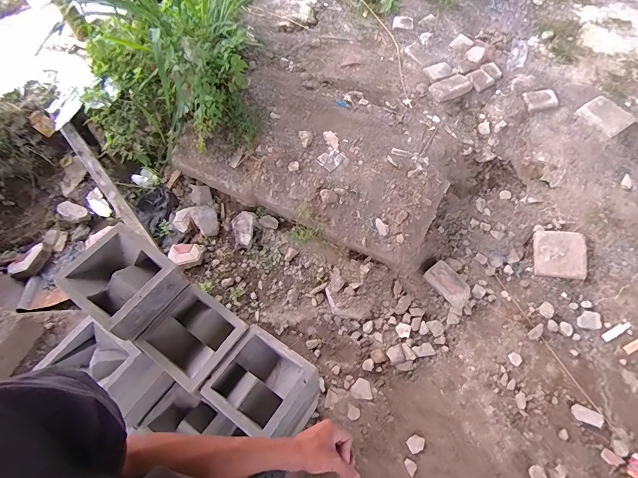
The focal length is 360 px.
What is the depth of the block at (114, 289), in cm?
88.1
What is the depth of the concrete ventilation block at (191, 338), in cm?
91.1
